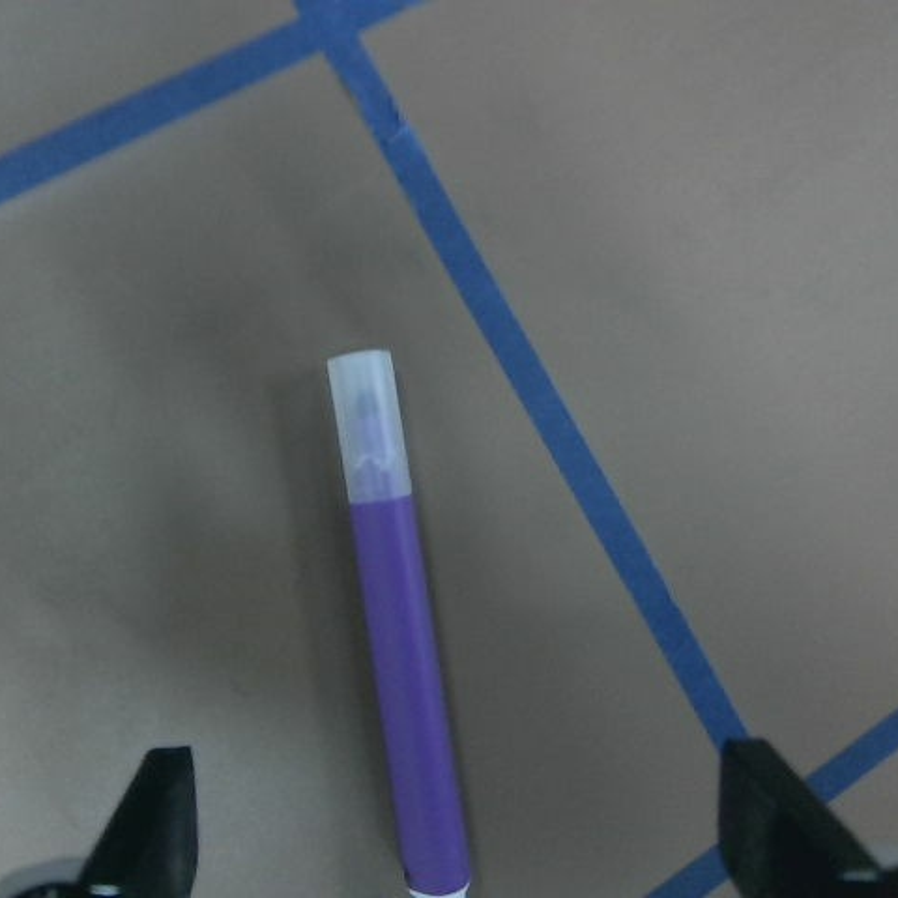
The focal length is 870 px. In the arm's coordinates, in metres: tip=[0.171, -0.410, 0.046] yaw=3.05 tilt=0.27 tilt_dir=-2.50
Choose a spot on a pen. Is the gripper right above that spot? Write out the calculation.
Pen: pixel (423, 781)
Going straight down, the gripper lands at: (397, 704)
Error right in the image ~ 0.006 m
Error up in the image ~ -0.019 m
Image right, in the arm's axes = (cos(yaw), sin(yaw)) = (cos(3.05), sin(3.05)) = (-0.996, 0.091)
Image up, in the arm's axes = (-sin(yaw), cos(yaw)) = (-0.091, -0.996)
Move = error right * image right + error up * image up = 0.006 * (-0.996, 0.091) + (-0.019) * (-0.091, -0.996) = (-0.004, 0.019) m
Target = tip + move = (0.171, -0.410) + (-0.004, 0.019) = (0.167, -0.391) m
Length of the move = sqrt((-0.004)**2 + 0.019**2) = 0.019 m
Lined up (within 0.02 m)? 0.019 < 0.02, so yes
